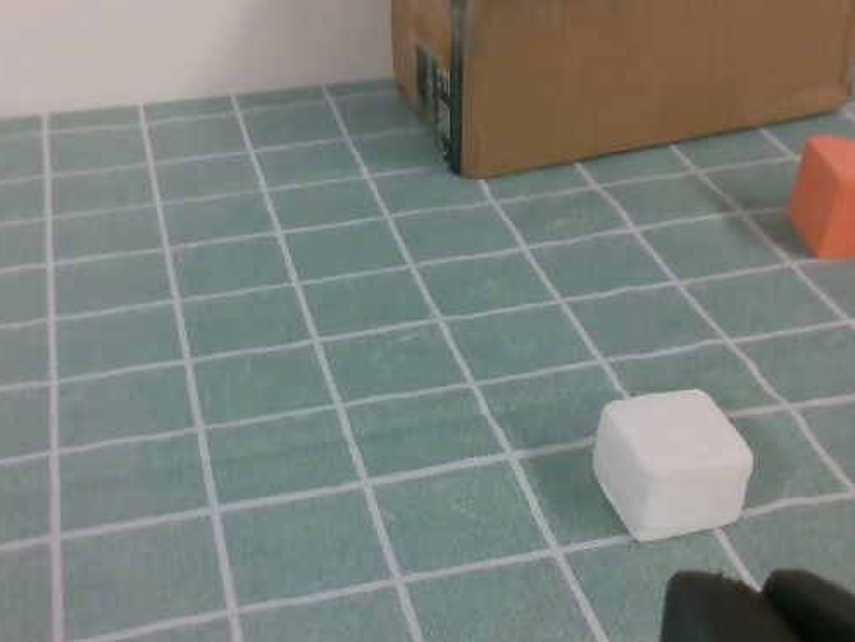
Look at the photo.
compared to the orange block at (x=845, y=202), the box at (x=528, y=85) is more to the left in this shot.
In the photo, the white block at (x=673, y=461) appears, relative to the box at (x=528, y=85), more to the right.
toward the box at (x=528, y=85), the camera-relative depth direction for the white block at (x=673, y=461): farther
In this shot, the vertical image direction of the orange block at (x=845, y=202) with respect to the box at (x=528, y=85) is down.
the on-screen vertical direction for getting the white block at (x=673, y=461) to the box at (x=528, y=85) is up
